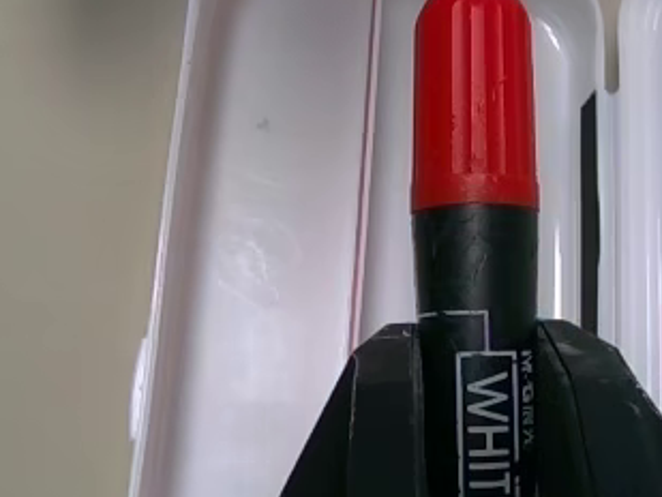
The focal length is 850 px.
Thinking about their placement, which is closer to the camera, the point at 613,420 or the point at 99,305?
the point at 613,420

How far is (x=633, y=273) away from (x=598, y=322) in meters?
0.012

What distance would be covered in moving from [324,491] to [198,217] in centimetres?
9.4

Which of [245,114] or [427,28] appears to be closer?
[427,28]

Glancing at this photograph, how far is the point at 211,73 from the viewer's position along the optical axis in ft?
0.601

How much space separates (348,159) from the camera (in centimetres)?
18.0

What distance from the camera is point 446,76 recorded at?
0.116 meters

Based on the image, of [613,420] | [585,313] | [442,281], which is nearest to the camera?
[613,420]

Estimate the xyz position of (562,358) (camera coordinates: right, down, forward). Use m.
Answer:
(0.028, 0.014, 0.102)

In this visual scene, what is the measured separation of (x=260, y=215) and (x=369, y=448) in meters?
0.090

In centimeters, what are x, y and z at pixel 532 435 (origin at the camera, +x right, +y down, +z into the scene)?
(2.6, 2.4, 10.6)

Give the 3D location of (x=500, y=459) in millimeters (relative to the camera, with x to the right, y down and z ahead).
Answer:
(21, 27, 104)

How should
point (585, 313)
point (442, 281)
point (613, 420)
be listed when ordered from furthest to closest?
point (585, 313) > point (442, 281) > point (613, 420)

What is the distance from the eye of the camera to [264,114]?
18.2 cm

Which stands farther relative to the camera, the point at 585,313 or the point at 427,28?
the point at 585,313

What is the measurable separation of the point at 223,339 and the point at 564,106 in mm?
88

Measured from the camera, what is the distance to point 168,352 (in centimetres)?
16.5

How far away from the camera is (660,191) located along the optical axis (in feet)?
0.543

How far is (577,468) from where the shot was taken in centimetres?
8.5

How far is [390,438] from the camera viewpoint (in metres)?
0.093

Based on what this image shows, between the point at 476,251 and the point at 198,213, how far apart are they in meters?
0.079

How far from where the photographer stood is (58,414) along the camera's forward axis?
6.46 inches
